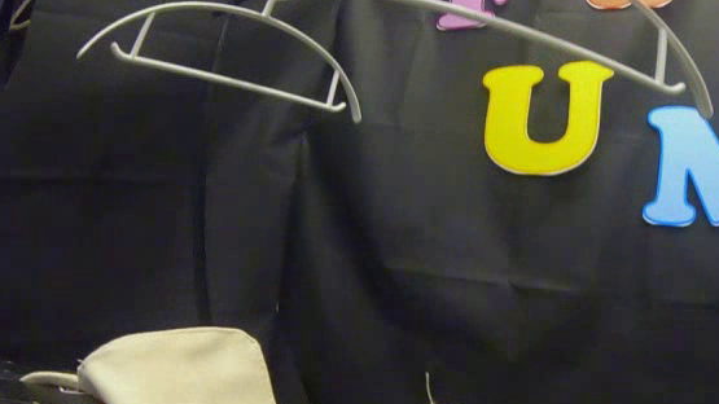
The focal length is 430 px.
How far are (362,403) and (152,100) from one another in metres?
1.010

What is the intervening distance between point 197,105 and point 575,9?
101.3 cm

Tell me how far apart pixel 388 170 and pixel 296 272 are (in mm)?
393

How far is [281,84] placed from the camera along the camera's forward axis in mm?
1134

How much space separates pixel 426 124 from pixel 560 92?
339 mm

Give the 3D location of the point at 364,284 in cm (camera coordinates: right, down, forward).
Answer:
(0.8, 22.6, 100.2)

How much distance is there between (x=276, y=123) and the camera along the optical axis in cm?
112.2

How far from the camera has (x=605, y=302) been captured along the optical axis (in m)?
0.679

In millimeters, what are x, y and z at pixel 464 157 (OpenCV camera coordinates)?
(239, -120, 938)

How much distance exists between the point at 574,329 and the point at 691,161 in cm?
47.0

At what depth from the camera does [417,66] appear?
107.5 centimetres

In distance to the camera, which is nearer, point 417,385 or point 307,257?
point 417,385

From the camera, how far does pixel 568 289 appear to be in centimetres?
73.0

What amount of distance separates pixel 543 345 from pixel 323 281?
573 mm

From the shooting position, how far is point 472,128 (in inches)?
37.16

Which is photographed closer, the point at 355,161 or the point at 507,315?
the point at 507,315

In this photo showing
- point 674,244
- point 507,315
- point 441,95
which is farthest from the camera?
point 441,95

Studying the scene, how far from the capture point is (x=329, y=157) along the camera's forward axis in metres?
1.156

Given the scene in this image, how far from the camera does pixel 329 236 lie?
1.092m

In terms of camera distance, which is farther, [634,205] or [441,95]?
[441,95]

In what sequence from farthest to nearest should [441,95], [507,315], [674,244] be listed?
[441,95] > [507,315] > [674,244]

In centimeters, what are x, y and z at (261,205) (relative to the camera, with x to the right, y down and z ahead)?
(-26.4, 0.5, 108.6)

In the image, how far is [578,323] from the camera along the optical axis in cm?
70.1
